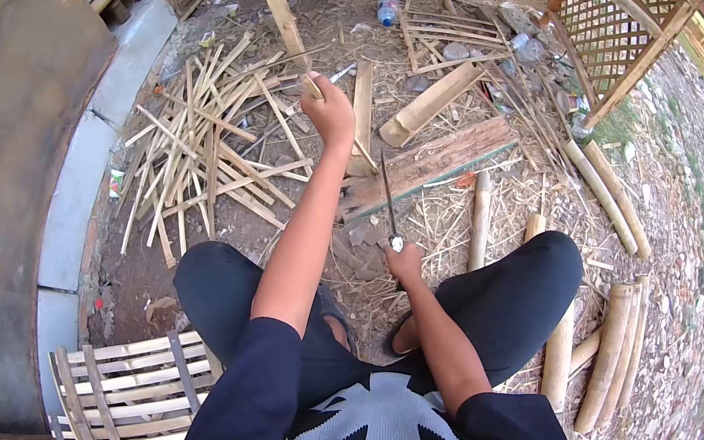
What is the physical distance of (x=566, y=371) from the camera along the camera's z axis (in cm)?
58.5

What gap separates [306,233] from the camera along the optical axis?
0.36 metres

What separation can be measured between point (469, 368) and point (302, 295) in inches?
10.58

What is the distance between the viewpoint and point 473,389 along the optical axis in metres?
0.33

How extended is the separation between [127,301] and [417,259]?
35.78 inches

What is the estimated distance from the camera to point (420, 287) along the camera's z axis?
0.52 metres

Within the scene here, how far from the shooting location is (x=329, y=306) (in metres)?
0.70

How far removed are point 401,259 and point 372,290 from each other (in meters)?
0.20

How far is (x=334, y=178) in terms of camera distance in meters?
0.39

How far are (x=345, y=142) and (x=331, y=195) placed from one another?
0.08m

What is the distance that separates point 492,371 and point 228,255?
1.466 feet

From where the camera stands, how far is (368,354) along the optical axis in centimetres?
70.0

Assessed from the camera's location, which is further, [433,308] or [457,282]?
[457,282]

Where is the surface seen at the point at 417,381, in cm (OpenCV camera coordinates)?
(11.6, 28.0, 43.9)

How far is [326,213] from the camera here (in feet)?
1.24

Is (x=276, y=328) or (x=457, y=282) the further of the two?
(x=457, y=282)

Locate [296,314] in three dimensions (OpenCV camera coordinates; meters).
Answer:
(-0.067, 0.114, 0.333)

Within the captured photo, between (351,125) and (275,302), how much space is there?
25.8 cm

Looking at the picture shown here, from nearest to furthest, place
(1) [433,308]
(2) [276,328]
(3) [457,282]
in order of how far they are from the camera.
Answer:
1. (2) [276,328]
2. (1) [433,308]
3. (3) [457,282]

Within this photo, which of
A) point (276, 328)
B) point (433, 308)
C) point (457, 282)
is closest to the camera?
point (276, 328)

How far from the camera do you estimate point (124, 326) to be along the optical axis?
0.70m

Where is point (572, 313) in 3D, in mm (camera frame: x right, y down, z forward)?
(655, 262, 637)
